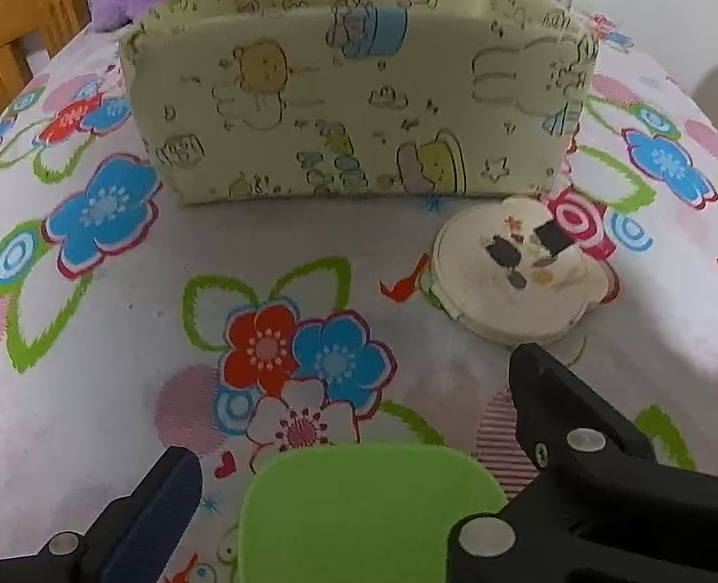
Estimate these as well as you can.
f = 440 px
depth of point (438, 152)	19 cm
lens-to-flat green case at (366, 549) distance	12 cm
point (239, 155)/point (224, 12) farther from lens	Point (224, 12)
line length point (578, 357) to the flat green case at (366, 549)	12 cm
